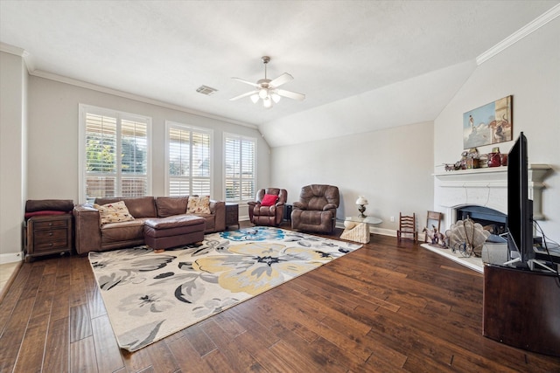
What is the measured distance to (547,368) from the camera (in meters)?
1.37

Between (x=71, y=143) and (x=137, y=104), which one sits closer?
(x=71, y=143)

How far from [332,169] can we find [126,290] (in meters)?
5.06

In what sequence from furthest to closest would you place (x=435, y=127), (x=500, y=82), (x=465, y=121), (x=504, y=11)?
(x=435, y=127), (x=465, y=121), (x=500, y=82), (x=504, y=11)

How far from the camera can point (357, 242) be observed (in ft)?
14.1

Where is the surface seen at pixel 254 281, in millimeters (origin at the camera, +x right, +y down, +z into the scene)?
(-297, 1099, 2527)

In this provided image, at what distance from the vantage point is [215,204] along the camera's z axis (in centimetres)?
498

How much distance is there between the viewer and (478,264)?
2916mm

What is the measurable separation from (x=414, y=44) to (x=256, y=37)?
6.71 feet

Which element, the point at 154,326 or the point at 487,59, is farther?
the point at 487,59

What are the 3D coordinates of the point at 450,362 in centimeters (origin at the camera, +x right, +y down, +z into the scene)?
(108, 113, 140)

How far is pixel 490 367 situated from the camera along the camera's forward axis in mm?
1366

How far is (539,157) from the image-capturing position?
248 centimetres

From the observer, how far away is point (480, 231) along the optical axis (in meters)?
3.27

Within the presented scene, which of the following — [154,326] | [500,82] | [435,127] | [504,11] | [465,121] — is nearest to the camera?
[154,326]

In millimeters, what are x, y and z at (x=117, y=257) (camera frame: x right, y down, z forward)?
(-2450, 1070, 3311)

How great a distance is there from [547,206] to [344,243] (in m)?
2.61

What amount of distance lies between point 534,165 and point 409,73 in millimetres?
2195

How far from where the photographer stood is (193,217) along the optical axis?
405cm

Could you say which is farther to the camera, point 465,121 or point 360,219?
point 360,219

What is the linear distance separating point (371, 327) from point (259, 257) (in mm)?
1889

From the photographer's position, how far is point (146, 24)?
2.55 meters

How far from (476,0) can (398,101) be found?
7.19ft
